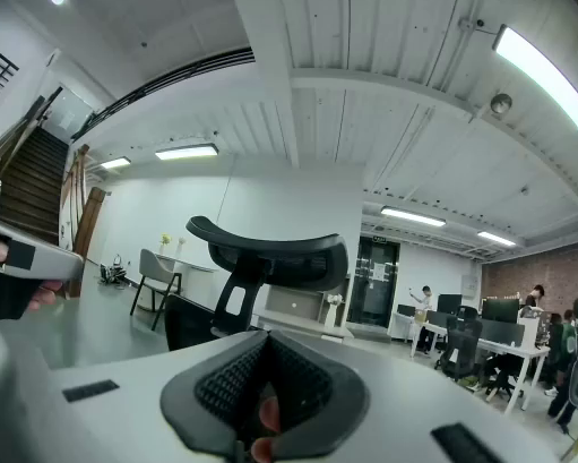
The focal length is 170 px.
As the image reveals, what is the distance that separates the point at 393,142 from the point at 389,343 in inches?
163.00

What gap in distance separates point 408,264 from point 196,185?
5287 mm

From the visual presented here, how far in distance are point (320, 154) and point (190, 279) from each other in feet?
7.814

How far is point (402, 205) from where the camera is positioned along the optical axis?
2.896 meters

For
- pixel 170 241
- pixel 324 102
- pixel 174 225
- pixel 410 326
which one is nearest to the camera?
pixel 324 102

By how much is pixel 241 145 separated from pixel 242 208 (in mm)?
1038

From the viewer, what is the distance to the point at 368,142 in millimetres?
2018

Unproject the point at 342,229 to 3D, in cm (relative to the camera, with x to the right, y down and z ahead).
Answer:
(66.0, -3.3, 211.5)

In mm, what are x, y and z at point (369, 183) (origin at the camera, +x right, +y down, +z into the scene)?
(1364, -815, 2805)

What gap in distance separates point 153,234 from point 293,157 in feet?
8.520

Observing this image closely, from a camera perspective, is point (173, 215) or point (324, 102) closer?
point (324, 102)

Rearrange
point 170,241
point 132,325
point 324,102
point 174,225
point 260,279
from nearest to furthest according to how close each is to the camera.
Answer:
point 260,279
point 132,325
point 324,102
point 170,241
point 174,225

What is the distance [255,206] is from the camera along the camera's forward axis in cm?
233.9

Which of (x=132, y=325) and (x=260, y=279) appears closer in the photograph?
(x=260, y=279)

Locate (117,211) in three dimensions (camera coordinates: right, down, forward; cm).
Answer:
(-381.3, -57.0, 275.3)

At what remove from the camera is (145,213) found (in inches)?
101.81

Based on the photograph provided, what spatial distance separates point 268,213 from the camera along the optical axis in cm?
228.3

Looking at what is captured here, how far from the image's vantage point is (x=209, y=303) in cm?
193.9

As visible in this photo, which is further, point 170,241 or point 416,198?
point 416,198

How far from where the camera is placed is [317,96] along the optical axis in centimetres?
159.0

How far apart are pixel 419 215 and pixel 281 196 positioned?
7.143 feet

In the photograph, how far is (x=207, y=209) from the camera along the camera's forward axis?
241.3 cm

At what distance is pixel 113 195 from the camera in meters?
2.952
